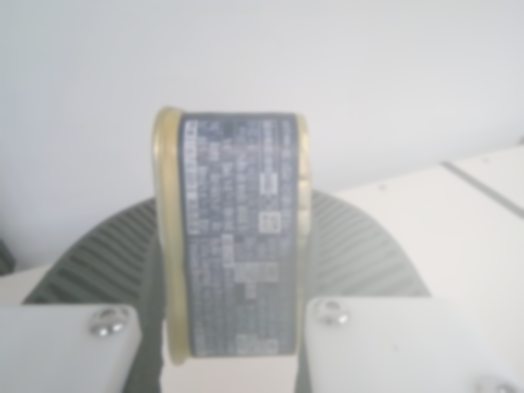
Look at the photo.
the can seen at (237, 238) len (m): 0.081
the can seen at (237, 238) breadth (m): 0.046
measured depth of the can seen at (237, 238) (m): 0.100
